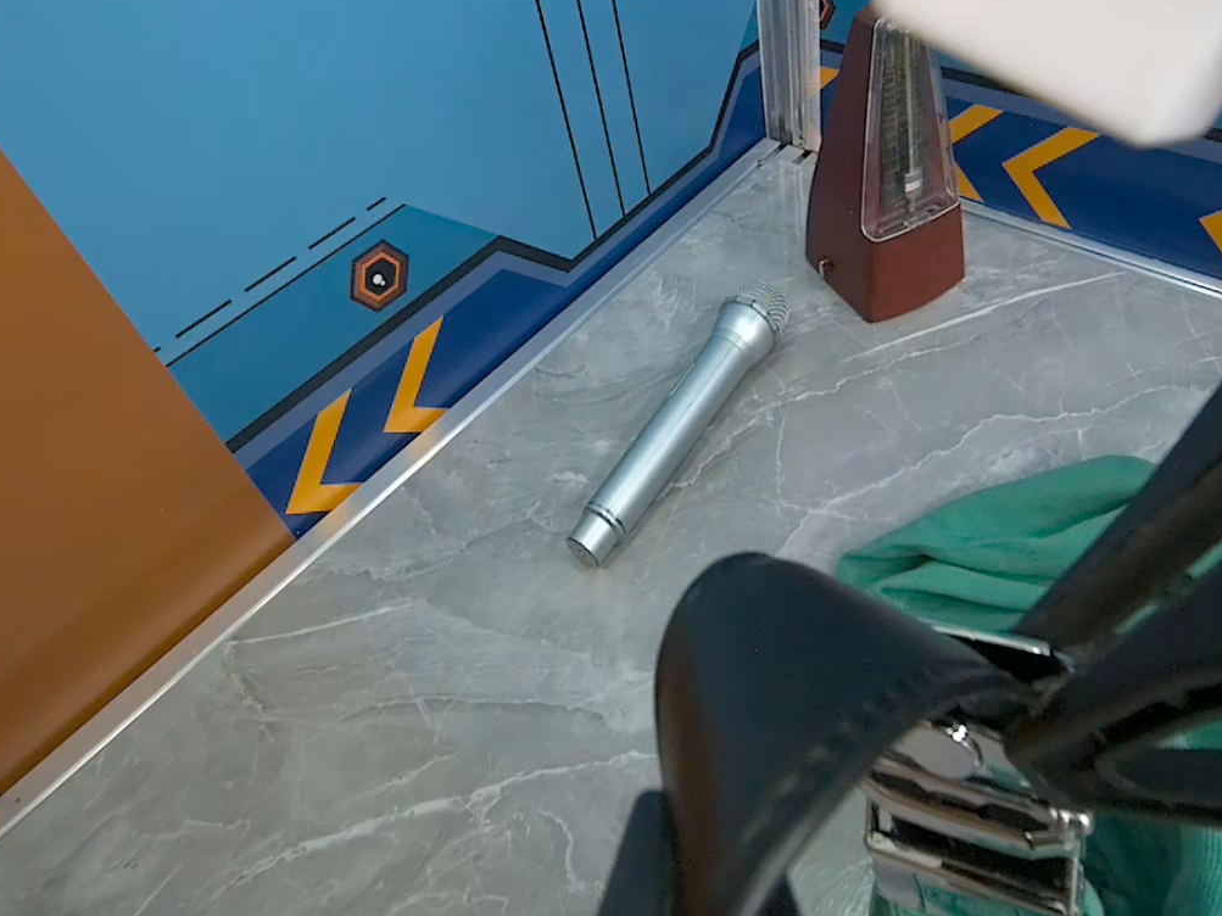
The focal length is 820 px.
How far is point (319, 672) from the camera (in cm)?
48.6
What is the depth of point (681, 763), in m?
0.089
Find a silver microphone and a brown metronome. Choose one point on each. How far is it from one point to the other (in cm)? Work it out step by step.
Silver microphone: pixel (746, 333), depth ~ 58.6 cm
Brown metronome: pixel (885, 206), depth ~ 59.1 cm
Gap across the image ~ 13.2 cm
Depth gap = 59.1 - 58.6 = 0.5 cm
Distance = sqrt(gap across the image**2 + depth gap**2) = sqrt(13.2**2 + 0.5**2) = 13.2 cm
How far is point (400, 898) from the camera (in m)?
0.400
